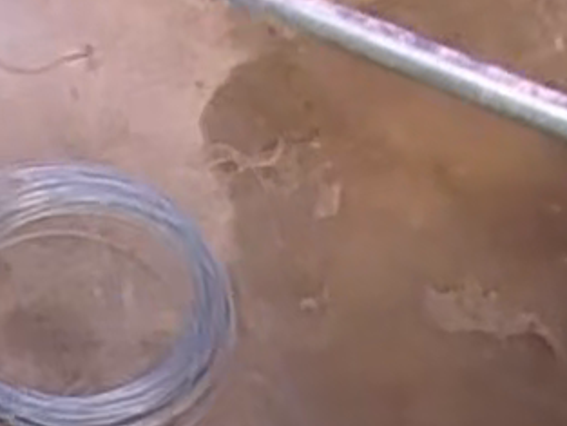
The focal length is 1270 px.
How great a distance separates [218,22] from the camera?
2.05 meters

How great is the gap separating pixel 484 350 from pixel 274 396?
30.0 cm

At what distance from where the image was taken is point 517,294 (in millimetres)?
1799

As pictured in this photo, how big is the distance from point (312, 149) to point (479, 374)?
1.361 ft

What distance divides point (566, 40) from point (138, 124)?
0.71m

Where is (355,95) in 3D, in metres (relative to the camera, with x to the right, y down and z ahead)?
(0.105, -0.175, 1.970)

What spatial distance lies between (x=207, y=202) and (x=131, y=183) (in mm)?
112

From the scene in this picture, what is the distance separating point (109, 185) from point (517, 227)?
0.57 m

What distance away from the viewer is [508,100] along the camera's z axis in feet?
5.51

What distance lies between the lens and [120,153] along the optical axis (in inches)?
73.48

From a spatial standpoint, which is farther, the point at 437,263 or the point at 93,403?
the point at 437,263

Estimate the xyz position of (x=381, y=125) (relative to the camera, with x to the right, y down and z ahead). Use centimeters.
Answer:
(14.0, -12.7, 194.4)

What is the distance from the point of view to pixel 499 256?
1.82 m

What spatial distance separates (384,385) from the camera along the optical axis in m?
1.71

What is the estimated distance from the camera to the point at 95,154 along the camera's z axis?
1879mm

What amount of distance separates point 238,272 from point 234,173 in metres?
0.17

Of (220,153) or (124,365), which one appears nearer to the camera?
(124,365)

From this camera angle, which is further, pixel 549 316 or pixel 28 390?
pixel 549 316

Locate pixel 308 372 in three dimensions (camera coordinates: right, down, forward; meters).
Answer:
(0.033, 0.211, 1.700)

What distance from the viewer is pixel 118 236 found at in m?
1.75

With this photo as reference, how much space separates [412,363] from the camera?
1.74 metres
